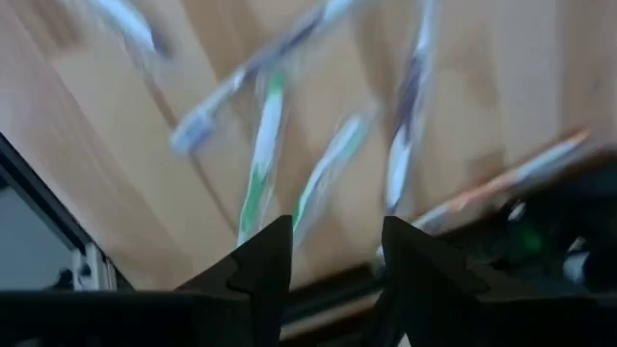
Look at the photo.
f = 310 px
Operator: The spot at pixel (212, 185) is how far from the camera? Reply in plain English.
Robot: Depth: 8.9in.
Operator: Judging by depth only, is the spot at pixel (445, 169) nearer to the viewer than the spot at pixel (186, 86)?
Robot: no
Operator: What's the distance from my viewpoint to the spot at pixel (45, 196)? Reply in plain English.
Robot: The spot at pixel (45, 196) sits about 8.5in away.
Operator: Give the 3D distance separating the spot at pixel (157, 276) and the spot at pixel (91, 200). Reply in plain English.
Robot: ~3.1in
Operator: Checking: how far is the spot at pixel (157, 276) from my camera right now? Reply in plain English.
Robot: Roughly 10.0in from the viewpoint.
